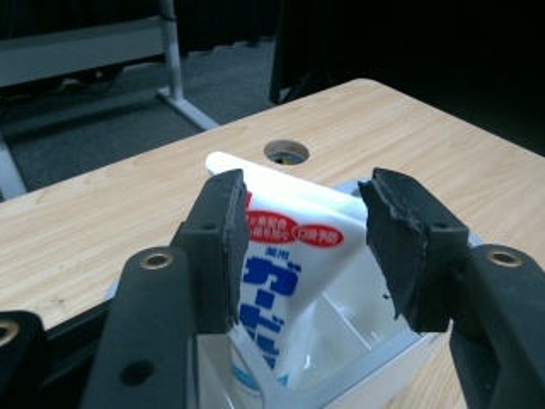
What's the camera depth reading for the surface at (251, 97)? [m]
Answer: 1.913
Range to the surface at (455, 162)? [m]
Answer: 0.415
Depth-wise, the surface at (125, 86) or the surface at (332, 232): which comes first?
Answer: surface at (332, 232)
